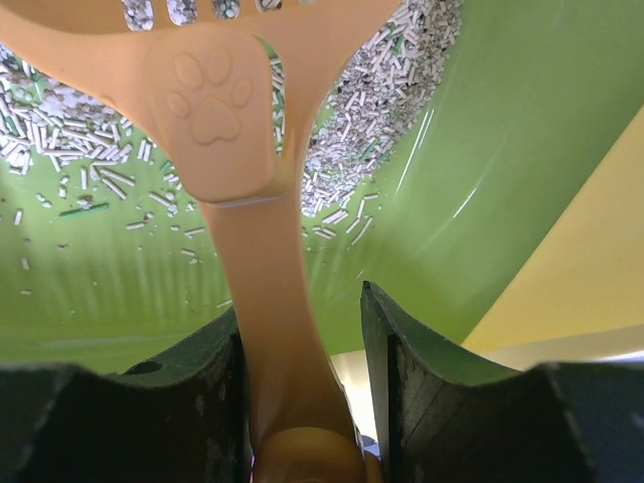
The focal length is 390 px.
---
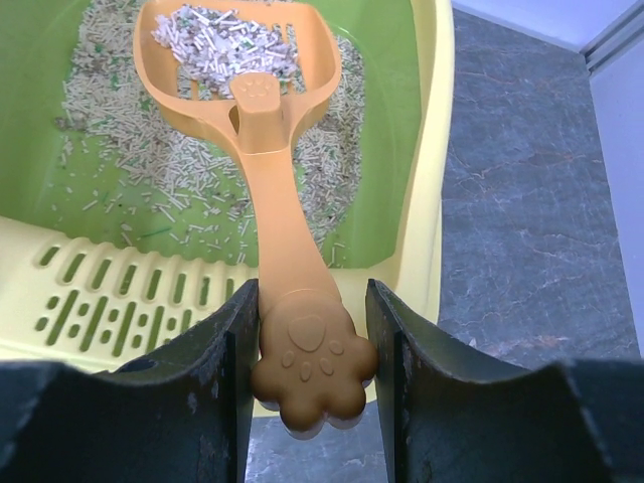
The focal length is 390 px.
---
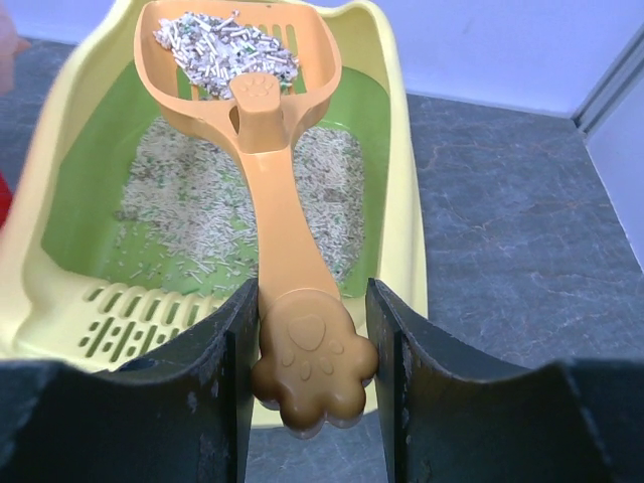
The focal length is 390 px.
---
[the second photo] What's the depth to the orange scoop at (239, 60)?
219 mm.
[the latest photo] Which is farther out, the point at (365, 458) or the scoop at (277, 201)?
The point at (365, 458).
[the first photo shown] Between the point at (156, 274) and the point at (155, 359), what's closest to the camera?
The point at (155, 359).
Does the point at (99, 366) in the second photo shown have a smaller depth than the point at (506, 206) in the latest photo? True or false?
True.
